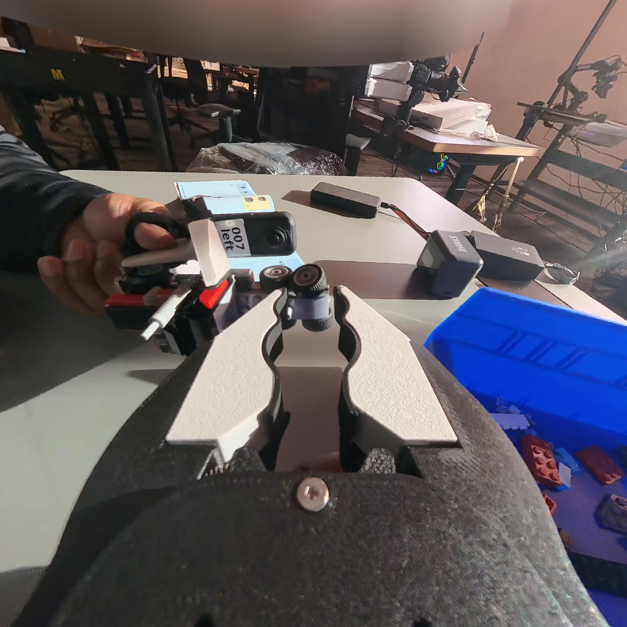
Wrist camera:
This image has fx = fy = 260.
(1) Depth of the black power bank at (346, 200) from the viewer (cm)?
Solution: 48.1 cm
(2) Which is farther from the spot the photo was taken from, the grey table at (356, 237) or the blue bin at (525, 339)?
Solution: The grey table
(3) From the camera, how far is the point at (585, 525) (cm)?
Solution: 18.3 cm
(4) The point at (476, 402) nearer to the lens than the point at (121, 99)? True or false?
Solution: True
